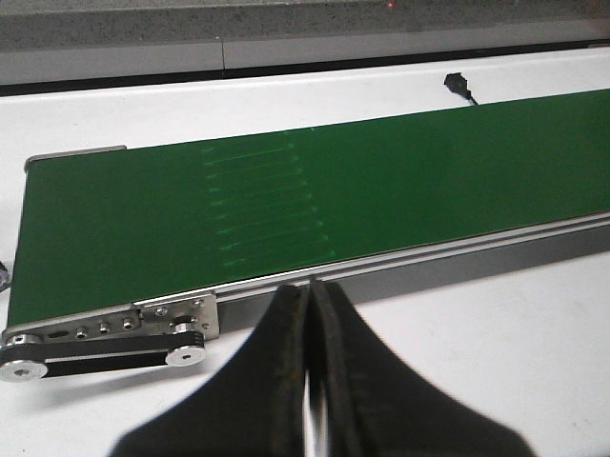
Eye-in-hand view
In terms of distance to the camera, between point x=39, y=195 and the black connector at pixel x=460, y=86 the larger belongs to the black connector at pixel x=460, y=86.
Of point x=549, y=157 and point x=46, y=79, the lower depth value goes to point x=549, y=157.
Out of point x=520, y=333 and point x=294, y=116, the one further from the camera is point x=294, y=116.
Point x=467, y=298 lies at roughly 40.6 cm from the camera.
The direct distance between the black connector at pixel x=460, y=86 and point x=294, y=116 works out to 21.6 cm.
